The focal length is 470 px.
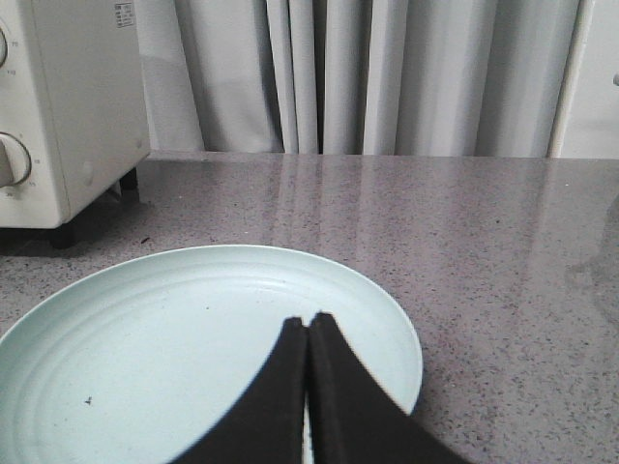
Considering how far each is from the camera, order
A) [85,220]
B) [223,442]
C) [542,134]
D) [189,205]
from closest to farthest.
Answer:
[223,442], [85,220], [189,205], [542,134]

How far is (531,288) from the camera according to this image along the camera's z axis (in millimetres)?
332

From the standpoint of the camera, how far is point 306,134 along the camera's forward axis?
0.665 m

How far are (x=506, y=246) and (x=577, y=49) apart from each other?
36.6cm

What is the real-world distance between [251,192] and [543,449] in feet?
1.208

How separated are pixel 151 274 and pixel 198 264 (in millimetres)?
30

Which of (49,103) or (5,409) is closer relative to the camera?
(5,409)

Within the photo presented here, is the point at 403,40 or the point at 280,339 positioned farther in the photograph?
the point at 403,40

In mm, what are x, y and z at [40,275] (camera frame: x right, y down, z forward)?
(-191, 38, 334)

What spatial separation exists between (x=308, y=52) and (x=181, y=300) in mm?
431

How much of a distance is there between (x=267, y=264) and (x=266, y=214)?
14.2 cm

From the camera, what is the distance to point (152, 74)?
618 mm

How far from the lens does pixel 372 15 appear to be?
612mm

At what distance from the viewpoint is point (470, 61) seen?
0.639 meters

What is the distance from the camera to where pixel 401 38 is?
2.068 feet

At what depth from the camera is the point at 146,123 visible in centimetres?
50.2

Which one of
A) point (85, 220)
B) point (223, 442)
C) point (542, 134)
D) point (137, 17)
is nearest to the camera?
point (223, 442)

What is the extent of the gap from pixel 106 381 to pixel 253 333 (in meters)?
0.078

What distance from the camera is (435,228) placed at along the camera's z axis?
0.427 m

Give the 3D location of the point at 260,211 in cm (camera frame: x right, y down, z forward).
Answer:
(-5.1, -1.0, 45.9)

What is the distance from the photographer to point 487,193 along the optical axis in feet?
1.697

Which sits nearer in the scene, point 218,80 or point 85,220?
point 85,220

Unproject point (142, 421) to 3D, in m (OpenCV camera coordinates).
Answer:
(-0.076, 0.089, 0.213)
